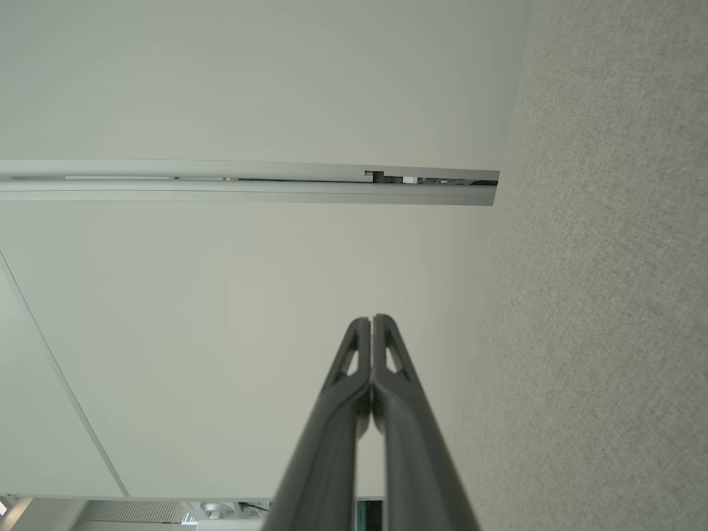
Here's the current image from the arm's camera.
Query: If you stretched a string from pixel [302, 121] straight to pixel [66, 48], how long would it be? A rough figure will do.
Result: 0.36m
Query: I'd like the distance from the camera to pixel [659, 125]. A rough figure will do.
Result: 0.15m
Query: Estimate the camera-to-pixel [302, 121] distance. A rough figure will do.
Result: 0.61m
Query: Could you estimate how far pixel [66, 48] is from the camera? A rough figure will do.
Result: 0.53m
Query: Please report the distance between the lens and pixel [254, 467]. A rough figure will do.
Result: 0.98m
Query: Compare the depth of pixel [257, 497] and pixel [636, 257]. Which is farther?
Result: pixel [257, 497]
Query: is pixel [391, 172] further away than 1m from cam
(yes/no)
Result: no
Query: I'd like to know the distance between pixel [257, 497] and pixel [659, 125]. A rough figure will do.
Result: 1.23m
